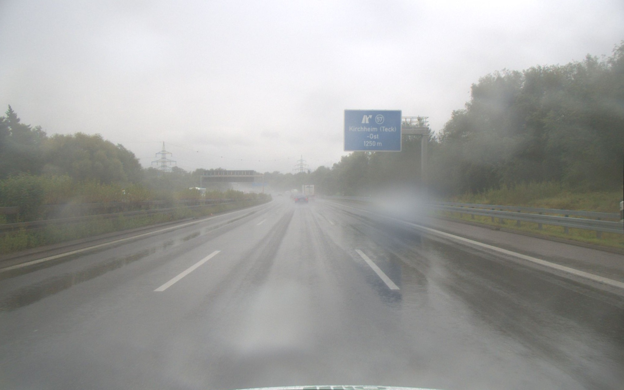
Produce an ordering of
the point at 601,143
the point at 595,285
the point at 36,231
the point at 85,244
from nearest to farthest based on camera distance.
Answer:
1. the point at 595,285
2. the point at 36,231
3. the point at 85,244
4. the point at 601,143

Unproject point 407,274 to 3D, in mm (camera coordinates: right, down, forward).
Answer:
(8593, 7481, 49798)

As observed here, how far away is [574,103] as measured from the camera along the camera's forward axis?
38.3 m

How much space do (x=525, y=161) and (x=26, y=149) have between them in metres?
46.3

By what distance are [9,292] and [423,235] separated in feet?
134

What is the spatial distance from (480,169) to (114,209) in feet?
144

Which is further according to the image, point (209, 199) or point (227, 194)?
point (227, 194)

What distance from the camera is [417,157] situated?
49.6m

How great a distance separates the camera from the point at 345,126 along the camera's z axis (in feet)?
163

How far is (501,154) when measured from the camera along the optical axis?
55647mm

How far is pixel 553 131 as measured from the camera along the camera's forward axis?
38710 mm

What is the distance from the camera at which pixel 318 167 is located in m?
50.0

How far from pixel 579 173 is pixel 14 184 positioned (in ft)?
141

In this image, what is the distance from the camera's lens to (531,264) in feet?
38.0

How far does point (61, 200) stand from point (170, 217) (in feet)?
37.8

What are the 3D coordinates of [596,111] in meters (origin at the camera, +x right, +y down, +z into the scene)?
(19.08, -5.24, 35.86)

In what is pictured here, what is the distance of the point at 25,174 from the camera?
1263cm

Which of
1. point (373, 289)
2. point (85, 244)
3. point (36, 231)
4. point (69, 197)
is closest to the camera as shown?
point (36, 231)

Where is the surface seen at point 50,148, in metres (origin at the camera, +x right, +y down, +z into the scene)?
(-6.56, -1.01, 12.89)

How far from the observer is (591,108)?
122 feet

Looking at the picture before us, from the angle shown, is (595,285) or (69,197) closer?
(595,285)

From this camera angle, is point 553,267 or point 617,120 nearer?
point 553,267

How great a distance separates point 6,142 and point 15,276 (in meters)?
3.07
